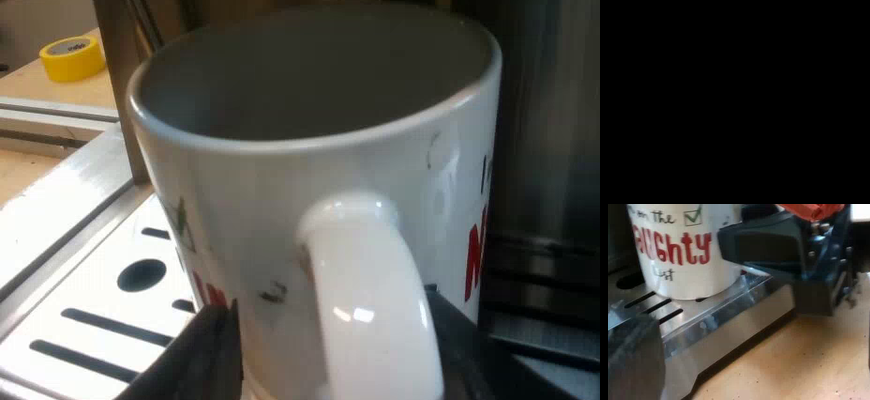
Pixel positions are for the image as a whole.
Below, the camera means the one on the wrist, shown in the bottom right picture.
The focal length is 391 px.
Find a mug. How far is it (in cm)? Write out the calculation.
Location: (675, 244)
Edge pixels: (633, 233), (740, 209)
Size in the image = sqrt((740 - 633)^2 + (233 - 209)^2) = 110 px
Real size ≈ 7.6 cm
Depth = focal length * real size / size in the image = 391 * 7.6 / 110 = 27.0 cm
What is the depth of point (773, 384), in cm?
29.7
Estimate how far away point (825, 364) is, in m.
0.313
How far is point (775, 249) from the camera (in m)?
0.215
